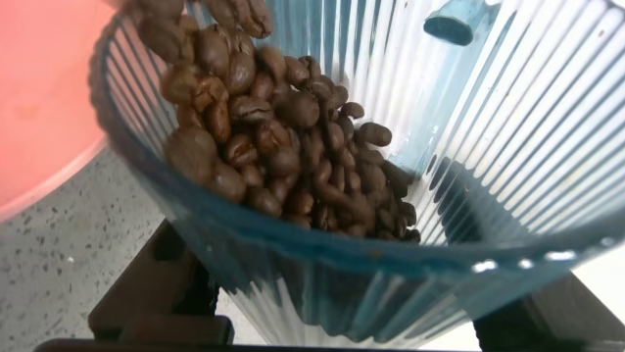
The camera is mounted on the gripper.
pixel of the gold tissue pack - Not visible
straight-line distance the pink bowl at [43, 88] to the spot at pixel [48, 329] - 0.129 metres
